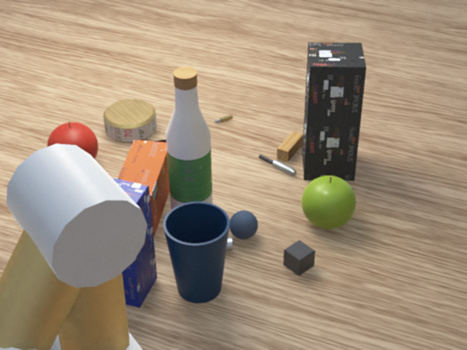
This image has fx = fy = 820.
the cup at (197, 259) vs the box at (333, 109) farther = The box
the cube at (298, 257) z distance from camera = 41.8 inches
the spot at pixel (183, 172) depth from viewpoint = 43.4 inches
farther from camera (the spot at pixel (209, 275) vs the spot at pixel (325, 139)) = The spot at pixel (325, 139)
